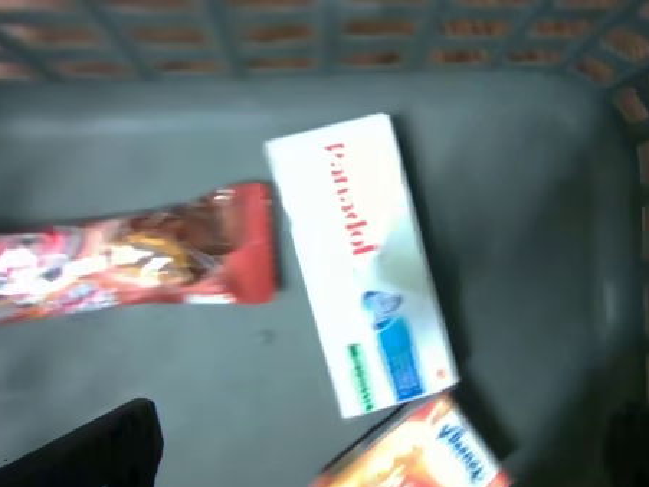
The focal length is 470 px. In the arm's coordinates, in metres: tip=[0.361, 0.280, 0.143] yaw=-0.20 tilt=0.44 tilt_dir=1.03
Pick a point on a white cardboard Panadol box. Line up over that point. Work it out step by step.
White cardboard Panadol box: pixel (336, 163)
Where the gripper would land: (338, 329)
Error right in the picture ≈ -0.002 m
Error up in the picture ≈ 0.069 m
Picture right, in the arm's axes = (cos(yaw), sin(yaw)) = (cos(-0.20), sin(-0.20)) = (0.980, -0.199)
Picture up, in the arm's axes = (-sin(yaw), cos(yaw)) = (0.199, 0.980)
Move = error right × picture right + error up × picture up = -0.002 × (0.980, -0.199) + 0.069 × (0.199, 0.980) = (0.012, 0.068) m
Goal = tip + move = (0.361, 0.280) + (0.012, 0.068) = (0.373, 0.348) m
Distance to move = √(0.012² + 0.068²) = 0.069 m
Lined up before moving (within 0.02 m)? 0.069 ≥ 0.02, so no
